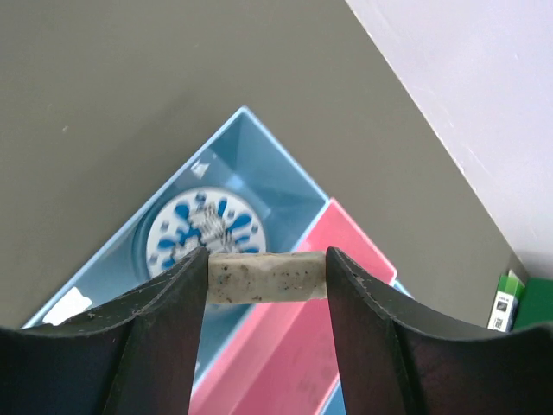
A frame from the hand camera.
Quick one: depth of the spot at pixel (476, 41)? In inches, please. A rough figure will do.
Approx. 11in.

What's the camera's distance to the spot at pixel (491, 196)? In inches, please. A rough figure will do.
Approx. 16in.

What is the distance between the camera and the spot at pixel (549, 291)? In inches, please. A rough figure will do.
Approx. 16in.

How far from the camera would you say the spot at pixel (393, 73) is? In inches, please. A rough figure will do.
Approx. 14in.

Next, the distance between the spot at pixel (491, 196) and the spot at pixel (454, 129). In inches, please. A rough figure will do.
Approx. 4in.

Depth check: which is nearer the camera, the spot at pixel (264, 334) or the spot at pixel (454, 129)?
The spot at pixel (264, 334).

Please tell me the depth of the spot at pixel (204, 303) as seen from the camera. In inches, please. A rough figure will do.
Approx. 5in.

